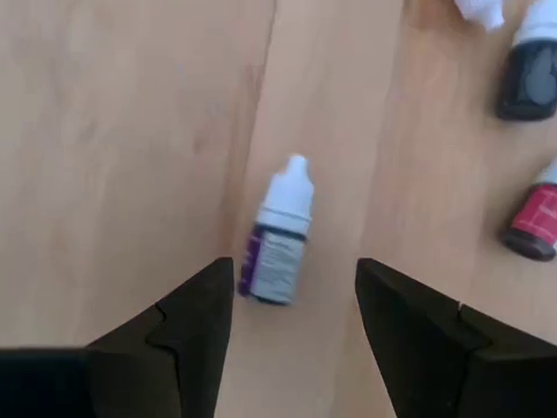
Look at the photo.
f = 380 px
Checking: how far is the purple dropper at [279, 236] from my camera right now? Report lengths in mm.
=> Close to 126 mm.
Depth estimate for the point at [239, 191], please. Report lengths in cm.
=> About 13.6 cm.
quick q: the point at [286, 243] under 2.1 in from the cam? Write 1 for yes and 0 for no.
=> 0
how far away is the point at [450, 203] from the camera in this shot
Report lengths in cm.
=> Roughly 15.1 cm from the viewpoint.
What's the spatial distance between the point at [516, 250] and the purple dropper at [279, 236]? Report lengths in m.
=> 0.094 m
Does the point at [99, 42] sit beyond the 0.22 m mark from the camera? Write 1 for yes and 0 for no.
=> 0
